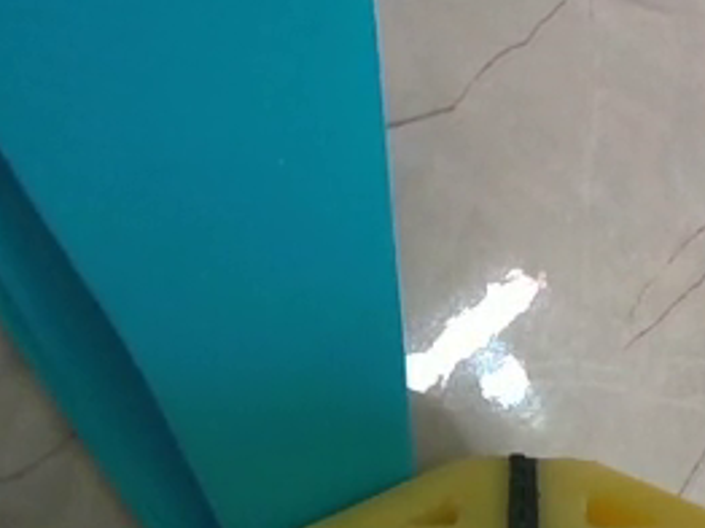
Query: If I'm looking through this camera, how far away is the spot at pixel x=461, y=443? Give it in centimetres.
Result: Around 9.6cm
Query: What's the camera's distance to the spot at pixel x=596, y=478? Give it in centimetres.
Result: Around 8.5cm
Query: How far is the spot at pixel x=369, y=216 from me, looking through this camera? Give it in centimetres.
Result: Around 8.6cm
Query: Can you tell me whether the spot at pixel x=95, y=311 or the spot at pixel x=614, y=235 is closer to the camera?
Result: The spot at pixel x=95, y=311
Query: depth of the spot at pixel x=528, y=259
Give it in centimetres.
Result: Around 9.7cm
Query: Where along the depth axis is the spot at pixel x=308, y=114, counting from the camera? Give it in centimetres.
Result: Around 8.2cm
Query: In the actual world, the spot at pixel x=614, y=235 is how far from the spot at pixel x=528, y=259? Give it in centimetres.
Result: Around 1.1cm
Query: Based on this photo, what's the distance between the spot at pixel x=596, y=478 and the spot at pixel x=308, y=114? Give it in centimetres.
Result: Around 3.7cm
